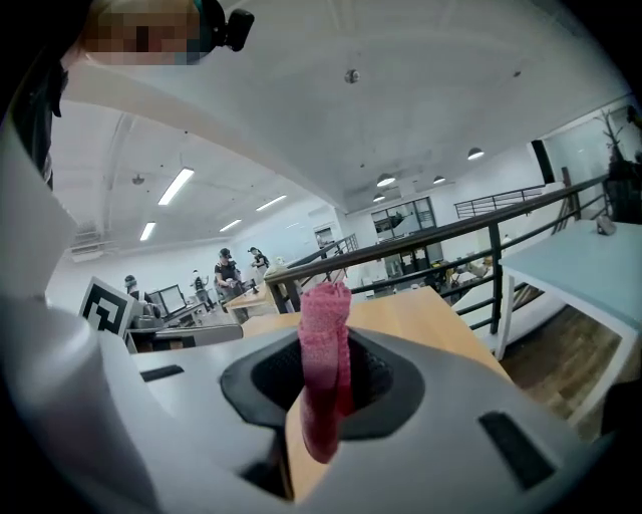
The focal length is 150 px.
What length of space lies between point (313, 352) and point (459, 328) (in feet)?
1.778

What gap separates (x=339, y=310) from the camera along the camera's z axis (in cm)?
7.9

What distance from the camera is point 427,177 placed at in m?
5.434

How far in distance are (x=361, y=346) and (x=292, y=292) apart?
3.373ft

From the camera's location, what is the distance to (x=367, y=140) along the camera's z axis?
336.1 centimetres

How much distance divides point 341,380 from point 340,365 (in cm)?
1.2

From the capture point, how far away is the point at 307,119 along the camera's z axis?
237.5 cm

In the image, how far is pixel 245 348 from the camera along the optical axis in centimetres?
6.3

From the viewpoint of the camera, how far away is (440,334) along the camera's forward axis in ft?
1.223

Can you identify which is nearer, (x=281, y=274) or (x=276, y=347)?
(x=276, y=347)

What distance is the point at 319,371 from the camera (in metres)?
0.078

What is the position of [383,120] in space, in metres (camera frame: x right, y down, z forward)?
(1.317, -3.032, 2.693)

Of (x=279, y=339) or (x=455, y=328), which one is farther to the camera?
(x=455, y=328)

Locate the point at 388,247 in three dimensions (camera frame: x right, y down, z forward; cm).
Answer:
(34.8, -3.0, 80.6)

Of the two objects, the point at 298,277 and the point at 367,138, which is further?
the point at 367,138

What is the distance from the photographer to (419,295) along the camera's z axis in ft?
2.128

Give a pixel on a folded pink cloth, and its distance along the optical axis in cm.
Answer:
(323, 367), 7.7 cm

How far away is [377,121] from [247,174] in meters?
3.693
